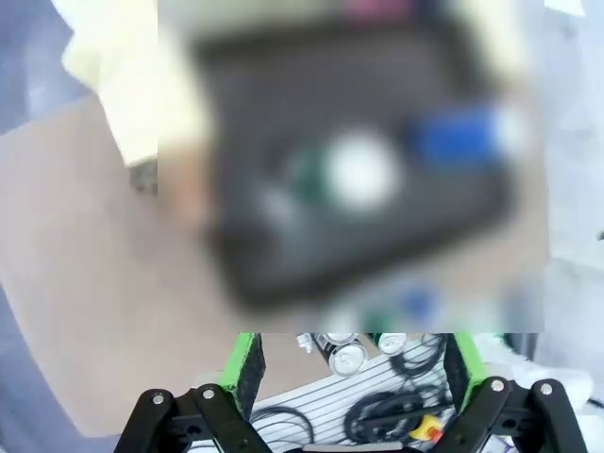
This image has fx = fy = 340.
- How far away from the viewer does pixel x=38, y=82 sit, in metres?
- 0.530 metres
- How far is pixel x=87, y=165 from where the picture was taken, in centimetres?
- 45.3 centimetres
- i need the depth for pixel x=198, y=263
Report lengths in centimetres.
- 52.1 centimetres
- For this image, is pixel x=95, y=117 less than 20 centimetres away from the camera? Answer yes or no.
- no
